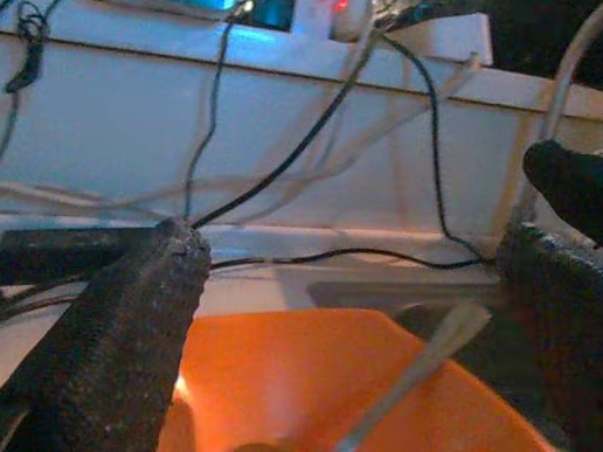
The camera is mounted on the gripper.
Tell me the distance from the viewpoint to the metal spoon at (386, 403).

Approximately 24.0 centimetres.

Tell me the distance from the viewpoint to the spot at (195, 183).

Approximately 45.5 centimetres.

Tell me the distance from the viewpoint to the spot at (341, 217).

Approximately 52.2 centimetres.

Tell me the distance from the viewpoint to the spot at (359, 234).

Approximately 53.1 centimetres.

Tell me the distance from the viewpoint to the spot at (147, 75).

Approximately 41.4 centimetres.

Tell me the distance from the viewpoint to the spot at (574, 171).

Approximately 17.4 centimetres.

